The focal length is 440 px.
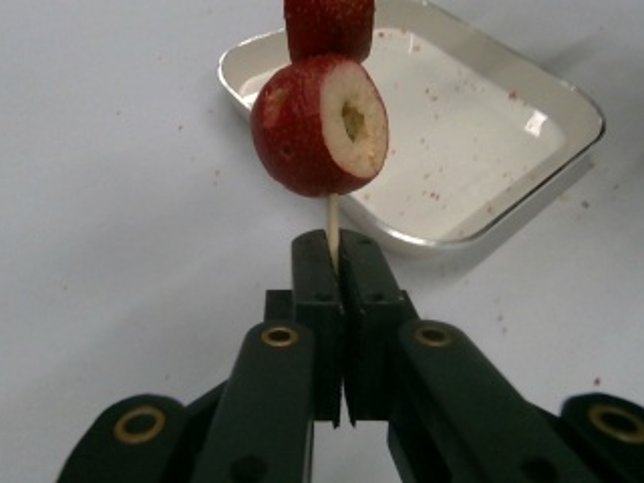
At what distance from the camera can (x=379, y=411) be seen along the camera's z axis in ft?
0.246

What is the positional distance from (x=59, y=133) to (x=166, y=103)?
2.04 inches

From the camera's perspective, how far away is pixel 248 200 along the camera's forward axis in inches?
7.23

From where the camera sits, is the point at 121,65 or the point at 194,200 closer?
the point at 194,200

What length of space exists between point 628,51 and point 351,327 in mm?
332

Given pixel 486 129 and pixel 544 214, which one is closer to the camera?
pixel 544 214

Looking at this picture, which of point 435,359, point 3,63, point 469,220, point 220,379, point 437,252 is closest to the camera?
point 435,359

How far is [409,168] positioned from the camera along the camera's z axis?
204 mm

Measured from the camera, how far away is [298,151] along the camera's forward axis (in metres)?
0.074

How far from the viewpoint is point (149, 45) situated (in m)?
0.239

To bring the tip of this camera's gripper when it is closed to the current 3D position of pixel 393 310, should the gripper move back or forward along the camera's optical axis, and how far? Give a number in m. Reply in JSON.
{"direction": "back", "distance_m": 0.038}

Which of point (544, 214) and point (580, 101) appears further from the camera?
point (580, 101)

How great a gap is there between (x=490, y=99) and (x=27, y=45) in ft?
0.841

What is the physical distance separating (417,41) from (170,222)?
19.4cm

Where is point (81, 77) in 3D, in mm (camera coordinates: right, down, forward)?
(-125, -85, 215)

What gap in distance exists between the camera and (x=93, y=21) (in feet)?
0.805

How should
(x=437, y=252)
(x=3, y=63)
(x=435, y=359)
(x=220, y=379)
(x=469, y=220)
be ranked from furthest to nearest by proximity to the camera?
(x=3, y=63) → (x=469, y=220) → (x=437, y=252) → (x=220, y=379) → (x=435, y=359)

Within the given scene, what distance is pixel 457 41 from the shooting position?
0.859ft

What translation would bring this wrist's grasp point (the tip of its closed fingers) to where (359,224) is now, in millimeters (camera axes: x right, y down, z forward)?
(14, -13, 66)

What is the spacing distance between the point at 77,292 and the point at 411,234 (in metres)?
0.129

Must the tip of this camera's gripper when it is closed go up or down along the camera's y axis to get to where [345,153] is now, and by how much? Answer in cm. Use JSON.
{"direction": "up", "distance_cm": 2.2}

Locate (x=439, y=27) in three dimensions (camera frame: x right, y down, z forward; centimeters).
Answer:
(7.0, -12.8, 26.6)

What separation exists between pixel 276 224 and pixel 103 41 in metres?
0.160

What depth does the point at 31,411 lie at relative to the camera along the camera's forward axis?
123 millimetres

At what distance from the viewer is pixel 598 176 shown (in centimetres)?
22.5

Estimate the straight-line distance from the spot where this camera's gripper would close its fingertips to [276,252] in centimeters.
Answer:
6.0

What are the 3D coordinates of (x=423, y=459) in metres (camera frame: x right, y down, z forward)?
(0.014, 0.031, 0.063)
